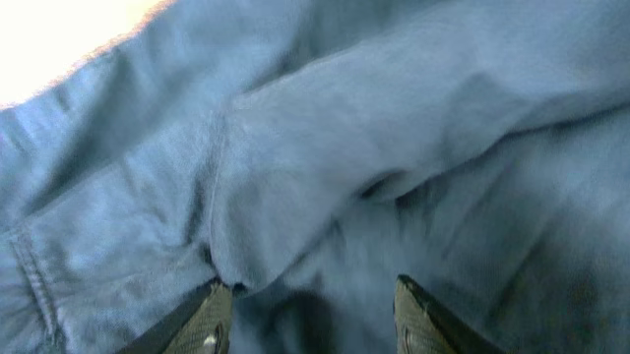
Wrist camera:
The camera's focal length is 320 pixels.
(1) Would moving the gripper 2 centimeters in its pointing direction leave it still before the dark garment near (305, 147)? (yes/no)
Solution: yes
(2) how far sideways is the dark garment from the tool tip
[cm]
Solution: 0.3 centimeters to the left
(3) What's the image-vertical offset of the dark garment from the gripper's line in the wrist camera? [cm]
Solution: 3.2 centimeters up
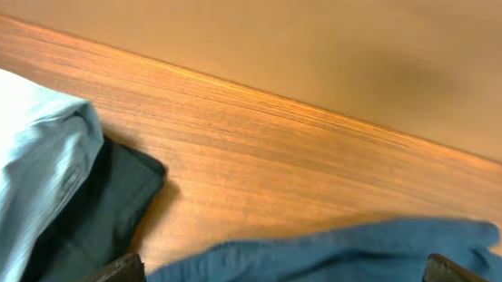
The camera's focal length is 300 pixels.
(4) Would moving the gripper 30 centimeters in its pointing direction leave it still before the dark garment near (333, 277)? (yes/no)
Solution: no
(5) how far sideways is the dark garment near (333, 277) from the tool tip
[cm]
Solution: 4.8 centimeters to the right
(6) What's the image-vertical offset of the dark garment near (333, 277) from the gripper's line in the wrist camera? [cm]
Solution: 16.4 centimeters down
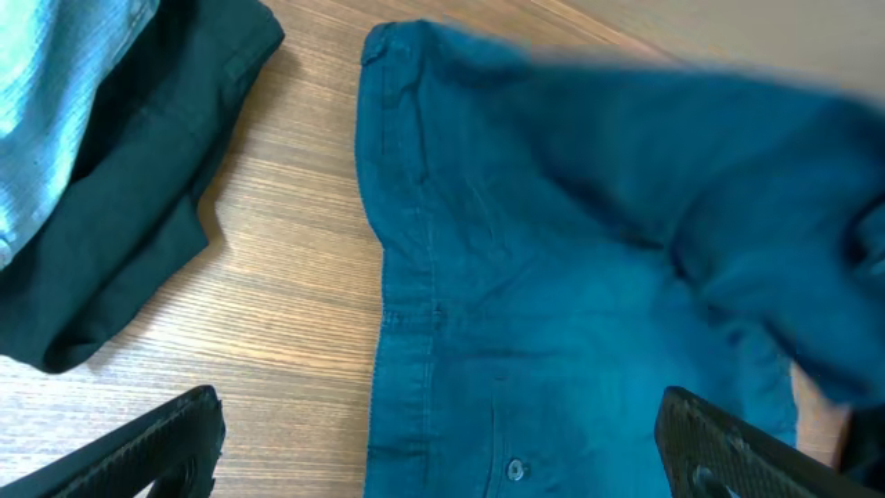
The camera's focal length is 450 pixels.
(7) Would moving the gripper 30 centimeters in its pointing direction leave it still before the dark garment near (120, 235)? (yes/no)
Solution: no
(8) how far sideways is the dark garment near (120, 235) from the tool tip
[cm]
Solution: 17.8 centimeters to the left
